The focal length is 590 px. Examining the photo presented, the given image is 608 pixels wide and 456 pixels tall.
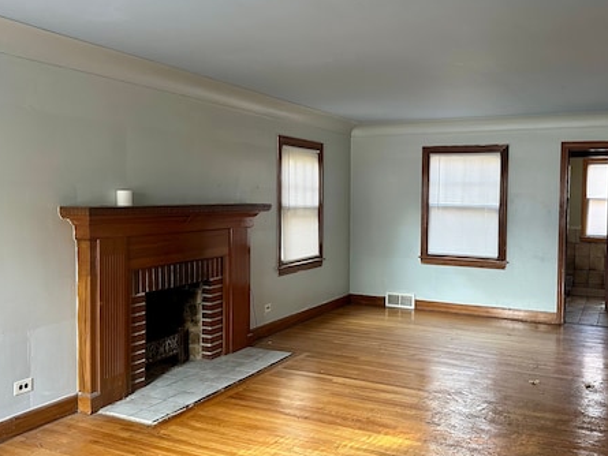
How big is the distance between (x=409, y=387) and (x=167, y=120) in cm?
288

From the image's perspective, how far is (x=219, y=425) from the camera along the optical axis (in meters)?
3.86

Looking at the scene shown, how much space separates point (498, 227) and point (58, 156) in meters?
5.11

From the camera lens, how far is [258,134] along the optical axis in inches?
237

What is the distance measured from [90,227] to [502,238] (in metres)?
4.91

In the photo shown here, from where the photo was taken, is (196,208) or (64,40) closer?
(64,40)

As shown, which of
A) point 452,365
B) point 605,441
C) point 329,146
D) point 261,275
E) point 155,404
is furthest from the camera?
point 329,146

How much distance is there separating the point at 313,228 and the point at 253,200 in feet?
4.38

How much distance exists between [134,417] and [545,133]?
5.41 m

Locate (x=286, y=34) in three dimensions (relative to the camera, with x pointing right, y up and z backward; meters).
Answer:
(-0.10, 1.16, -3.54)

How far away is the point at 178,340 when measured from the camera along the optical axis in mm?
5298

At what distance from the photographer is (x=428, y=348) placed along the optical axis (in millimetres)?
5664

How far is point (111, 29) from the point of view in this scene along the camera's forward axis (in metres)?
3.53

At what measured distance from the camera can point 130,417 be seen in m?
3.98

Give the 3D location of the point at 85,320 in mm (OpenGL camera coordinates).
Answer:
(-1474, -624, -4091)

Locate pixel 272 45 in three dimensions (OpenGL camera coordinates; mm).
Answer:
(-199, 1176, -3805)

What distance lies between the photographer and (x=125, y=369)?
14.2 feet

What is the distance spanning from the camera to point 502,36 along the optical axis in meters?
3.43

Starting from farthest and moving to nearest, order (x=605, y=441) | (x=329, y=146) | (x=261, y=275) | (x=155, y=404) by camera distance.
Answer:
1. (x=329, y=146)
2. (x=261, y=275)
3. (x=155, y=404)
4. (x=605, y=441)

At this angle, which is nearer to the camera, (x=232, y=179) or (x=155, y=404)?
(x=155, y=404)

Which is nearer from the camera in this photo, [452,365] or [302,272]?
[452,365]

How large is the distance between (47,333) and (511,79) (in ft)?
12.8

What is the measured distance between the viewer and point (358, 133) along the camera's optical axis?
7.82 metres
